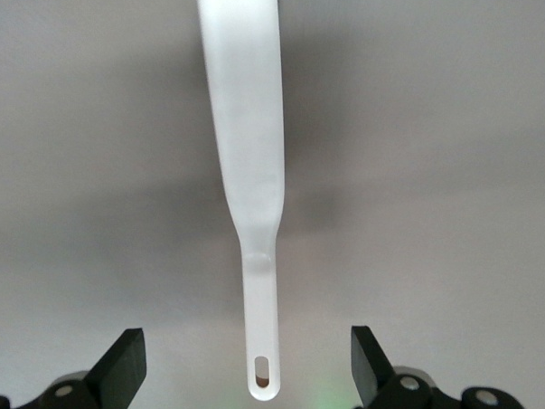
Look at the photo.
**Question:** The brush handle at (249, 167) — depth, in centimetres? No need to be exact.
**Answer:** The brush handle at (249, 167) sits about 21 centimetres away.

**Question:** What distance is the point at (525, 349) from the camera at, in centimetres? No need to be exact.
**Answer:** I'd estimate 34 centimetres.

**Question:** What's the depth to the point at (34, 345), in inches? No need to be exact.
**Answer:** Around 16 inches.

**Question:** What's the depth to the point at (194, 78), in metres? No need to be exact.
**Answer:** About 0.24 metres from the camera.

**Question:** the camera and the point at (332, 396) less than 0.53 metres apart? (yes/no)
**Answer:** Yes.

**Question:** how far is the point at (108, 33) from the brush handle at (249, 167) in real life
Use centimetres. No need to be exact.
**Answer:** Around 13 centimetres.

